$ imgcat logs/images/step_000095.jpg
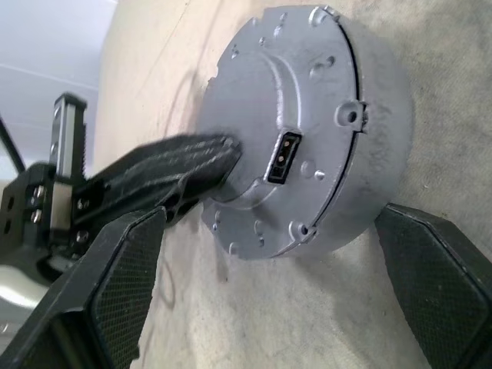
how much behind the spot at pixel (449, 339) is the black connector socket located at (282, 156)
~29mm
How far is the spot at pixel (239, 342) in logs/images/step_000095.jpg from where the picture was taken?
~156mm
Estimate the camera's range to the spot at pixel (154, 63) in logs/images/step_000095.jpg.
~326mm
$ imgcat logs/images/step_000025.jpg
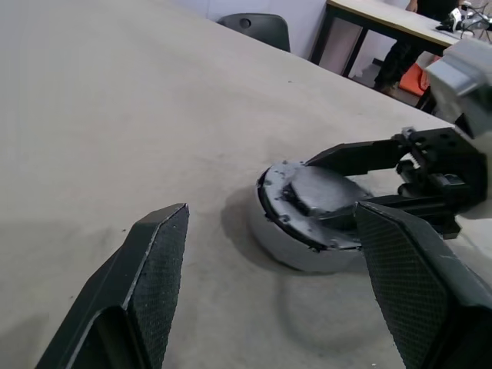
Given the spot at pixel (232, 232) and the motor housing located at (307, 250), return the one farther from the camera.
the spot at pixel (232, 232)
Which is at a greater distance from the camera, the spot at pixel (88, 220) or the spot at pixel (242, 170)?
the spot at pixel (242, 170)
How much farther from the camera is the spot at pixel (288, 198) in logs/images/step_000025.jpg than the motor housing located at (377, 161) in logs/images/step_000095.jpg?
122mm
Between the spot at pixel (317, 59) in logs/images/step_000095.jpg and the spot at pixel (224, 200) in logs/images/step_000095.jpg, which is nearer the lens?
the spot at pixel (317, 59) in logs/images/step_000095.jpg
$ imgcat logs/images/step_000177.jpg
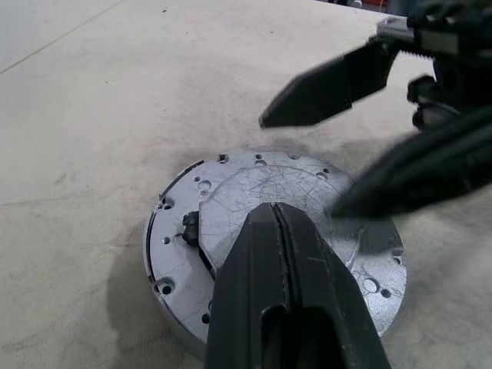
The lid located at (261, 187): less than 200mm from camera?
yes
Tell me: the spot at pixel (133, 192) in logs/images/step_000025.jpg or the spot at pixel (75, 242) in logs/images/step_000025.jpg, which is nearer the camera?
the spot at pixel (75, 242) in logs/images/step_000025.jpg
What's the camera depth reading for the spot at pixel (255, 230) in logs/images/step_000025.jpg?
~211mm
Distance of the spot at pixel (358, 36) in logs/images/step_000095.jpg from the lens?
~84mm
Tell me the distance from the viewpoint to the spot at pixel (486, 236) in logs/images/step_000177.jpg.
~164mm
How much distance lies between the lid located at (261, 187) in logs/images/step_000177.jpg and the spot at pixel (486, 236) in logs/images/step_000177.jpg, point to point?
~135mm
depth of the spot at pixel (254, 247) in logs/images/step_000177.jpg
~67mm
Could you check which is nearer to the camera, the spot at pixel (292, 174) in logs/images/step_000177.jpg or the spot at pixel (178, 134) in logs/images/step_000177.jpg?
the spot at pixel (292, 174) in logs/images/step_000177.jpg
